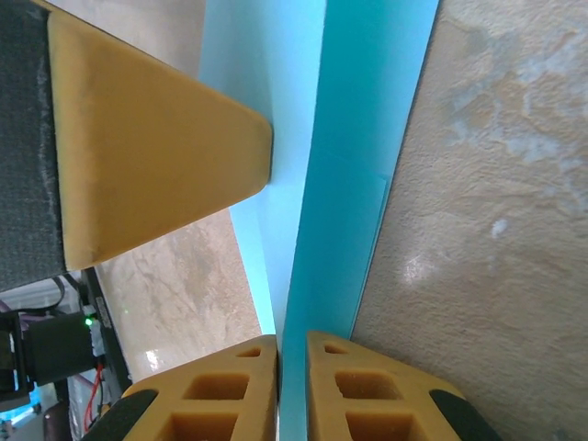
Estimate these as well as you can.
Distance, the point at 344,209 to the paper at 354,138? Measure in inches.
0.6 in
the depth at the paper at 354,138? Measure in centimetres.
7.5 cm
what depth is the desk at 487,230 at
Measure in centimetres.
6.1 cm
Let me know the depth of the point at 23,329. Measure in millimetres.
349 mm
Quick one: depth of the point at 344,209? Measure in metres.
0.079 m
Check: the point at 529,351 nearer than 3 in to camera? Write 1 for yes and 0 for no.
1
